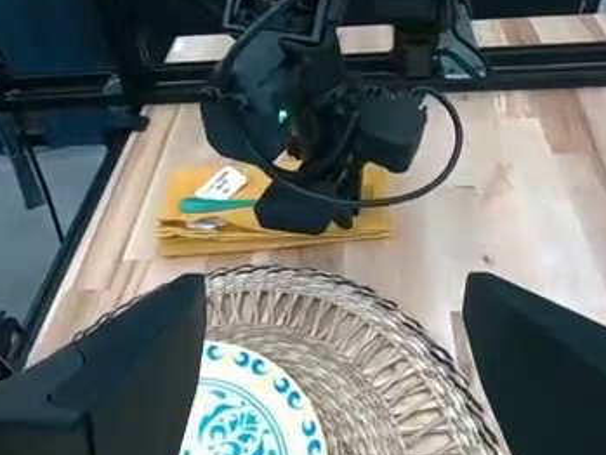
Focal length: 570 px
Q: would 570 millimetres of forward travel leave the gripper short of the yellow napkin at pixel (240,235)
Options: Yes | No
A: No
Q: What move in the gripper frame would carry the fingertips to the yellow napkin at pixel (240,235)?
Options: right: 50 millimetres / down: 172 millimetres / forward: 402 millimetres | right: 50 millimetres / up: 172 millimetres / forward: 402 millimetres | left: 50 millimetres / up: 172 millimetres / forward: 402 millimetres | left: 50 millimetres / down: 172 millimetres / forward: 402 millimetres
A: left: 50 millimetres / down: 172 millimetres / forward: 402 millimetres
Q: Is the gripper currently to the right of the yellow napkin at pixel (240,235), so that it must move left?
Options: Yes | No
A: Yes
